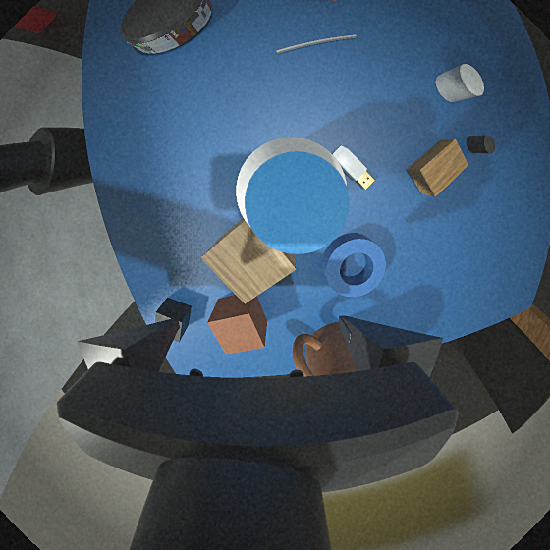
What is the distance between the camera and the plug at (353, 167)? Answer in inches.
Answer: Depth: 6.3 in.
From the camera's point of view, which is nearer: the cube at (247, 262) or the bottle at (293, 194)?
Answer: Should be the bottle.
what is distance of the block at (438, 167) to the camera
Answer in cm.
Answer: About 13.9 cm from the camera.
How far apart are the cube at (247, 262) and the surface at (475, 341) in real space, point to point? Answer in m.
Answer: That's roughly 2.206 m.
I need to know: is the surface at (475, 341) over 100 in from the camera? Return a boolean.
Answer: False
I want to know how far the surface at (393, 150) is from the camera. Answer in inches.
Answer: Around 6.3 in.
